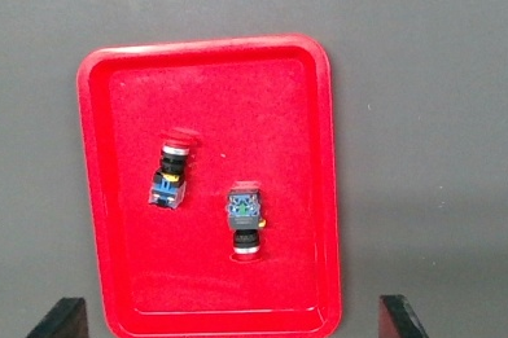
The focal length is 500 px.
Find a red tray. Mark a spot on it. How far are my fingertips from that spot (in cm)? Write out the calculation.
Where the fingertips would meet: pixel (235, 329), depth ~ 16.4 cm
Red tray: pixel (253, 96), depth ~ 54.5 cm
Forward = object depth - fingertip depth = 54.5 - 16.4 = 38.1 cm
Right of the fingertips ~ -0.5 cm
Down from the fingertips ~ -11.0 cm
Straight-line distance = sqrt(forward**2 + right**2 + down**2) = sqrt(38.1**2 + (-0.5)**2 + (-11.0)**2) = 39.7 cm
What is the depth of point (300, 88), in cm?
53.9
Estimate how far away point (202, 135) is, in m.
0.555
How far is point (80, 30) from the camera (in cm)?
54.9
